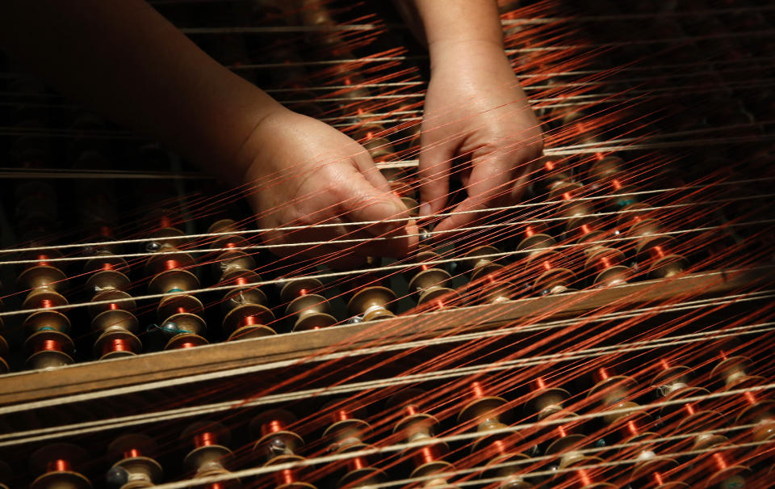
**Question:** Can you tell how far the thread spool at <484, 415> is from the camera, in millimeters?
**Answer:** Close to 977 millimeters.

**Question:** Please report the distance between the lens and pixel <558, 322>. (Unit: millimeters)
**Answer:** It's about 993 millimeters away.

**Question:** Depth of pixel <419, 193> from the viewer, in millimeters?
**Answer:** I'd say 1106 millimeters.

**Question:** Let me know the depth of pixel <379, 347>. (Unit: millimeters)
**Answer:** Roughly 965 millimeters.

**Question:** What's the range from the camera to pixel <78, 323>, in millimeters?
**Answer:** Looks like 1024 millimeters.

